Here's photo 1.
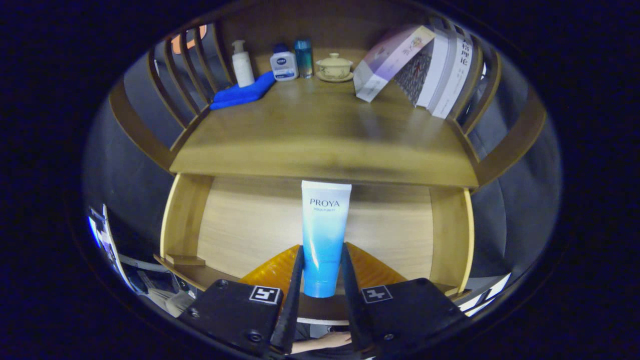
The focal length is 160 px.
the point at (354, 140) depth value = 21 centimetres.
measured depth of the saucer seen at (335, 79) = 30 centimetres.
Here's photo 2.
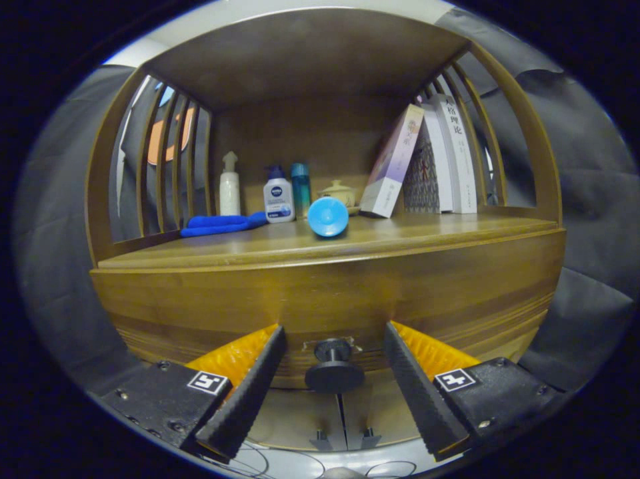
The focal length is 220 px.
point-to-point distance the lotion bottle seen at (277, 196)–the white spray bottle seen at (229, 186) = 13 centimetres.
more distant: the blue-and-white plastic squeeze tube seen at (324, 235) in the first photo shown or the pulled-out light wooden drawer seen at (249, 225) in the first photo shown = The pulled-out light wooden drawer.
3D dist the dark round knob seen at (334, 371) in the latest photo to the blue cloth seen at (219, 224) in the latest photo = 36 centimetres.
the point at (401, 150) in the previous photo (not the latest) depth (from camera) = 20 centimetres.
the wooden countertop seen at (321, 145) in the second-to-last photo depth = 21 centimetres.
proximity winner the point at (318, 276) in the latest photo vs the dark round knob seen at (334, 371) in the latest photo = The dark round knob seen at (334, 371) in the latest photo.
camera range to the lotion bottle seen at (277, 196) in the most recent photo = 47 centimetres.
